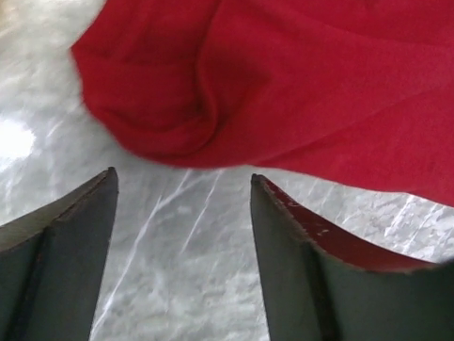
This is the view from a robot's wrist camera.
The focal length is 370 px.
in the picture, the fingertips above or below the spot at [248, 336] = above
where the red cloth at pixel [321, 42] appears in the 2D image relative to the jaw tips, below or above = above
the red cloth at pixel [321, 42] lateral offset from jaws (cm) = right: 7.7
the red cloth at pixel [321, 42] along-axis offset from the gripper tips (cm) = 9.8
